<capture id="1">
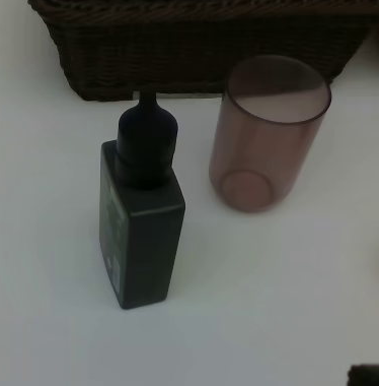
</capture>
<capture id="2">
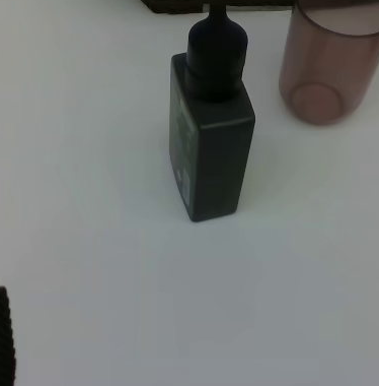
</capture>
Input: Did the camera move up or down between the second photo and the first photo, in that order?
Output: up
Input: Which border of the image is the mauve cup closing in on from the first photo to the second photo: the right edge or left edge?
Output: right edge
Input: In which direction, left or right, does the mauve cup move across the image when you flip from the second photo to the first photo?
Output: left
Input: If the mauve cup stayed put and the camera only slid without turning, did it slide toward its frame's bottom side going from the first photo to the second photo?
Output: yes
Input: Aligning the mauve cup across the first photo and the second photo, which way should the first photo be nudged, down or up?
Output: up
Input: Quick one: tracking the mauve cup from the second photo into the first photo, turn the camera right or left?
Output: left
